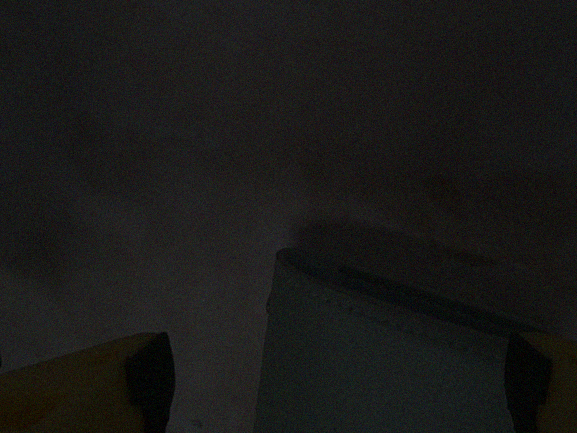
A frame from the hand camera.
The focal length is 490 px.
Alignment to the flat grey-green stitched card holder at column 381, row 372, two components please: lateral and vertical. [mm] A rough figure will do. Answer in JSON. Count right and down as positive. {"right_mm": 10, "down_mm": 21}
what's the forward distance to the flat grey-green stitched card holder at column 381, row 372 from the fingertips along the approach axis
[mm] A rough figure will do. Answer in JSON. {"estimate_mm": 15}
